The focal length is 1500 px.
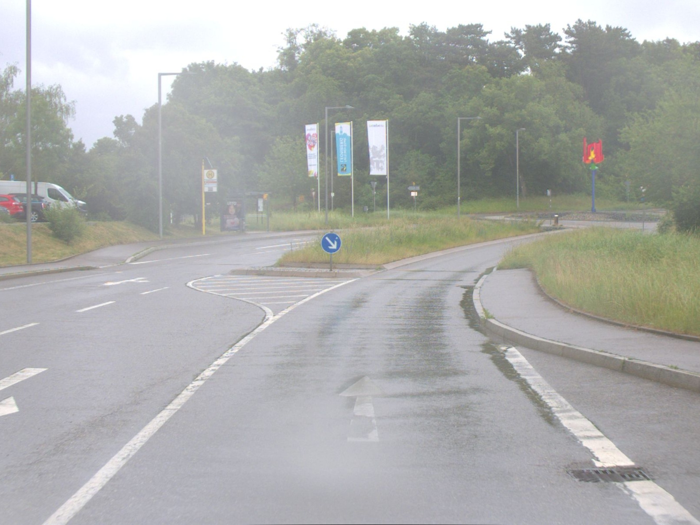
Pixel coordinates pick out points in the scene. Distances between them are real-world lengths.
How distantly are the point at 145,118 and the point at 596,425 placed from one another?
67.1m

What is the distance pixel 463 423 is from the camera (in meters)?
12.0

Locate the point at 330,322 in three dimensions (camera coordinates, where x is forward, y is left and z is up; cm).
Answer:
(4319, 56, -171)

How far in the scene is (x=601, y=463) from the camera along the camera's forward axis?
10251mm

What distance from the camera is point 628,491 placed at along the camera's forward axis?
931 centimetres

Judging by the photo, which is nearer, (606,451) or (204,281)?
(606,451)

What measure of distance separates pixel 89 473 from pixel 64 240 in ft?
150

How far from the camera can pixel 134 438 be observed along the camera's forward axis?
36.3ft

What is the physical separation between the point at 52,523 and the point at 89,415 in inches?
178

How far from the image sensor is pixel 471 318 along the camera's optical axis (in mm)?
25600

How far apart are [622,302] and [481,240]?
54159 mm

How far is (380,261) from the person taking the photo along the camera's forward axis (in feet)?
165

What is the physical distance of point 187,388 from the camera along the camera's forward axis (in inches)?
562

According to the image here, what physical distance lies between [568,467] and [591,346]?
8028 millimetres

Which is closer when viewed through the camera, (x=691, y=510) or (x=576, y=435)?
(x=691, y=510)

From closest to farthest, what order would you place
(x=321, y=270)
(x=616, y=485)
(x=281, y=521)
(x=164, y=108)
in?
(x=281, y=521) → (x=616, y=485) → (x=321, y=270) → (x=164, y=108)

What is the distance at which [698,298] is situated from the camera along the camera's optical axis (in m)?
20.8

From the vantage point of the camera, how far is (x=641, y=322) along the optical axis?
811 inches

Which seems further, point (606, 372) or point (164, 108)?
point (164, 108)

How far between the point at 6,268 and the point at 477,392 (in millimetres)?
26335

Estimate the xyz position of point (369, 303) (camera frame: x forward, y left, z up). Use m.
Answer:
(43.11, -0.55, -1.18)

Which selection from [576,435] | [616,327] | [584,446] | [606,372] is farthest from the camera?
[616,327]

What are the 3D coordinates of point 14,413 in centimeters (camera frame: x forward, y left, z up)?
(1228, 274, -122)
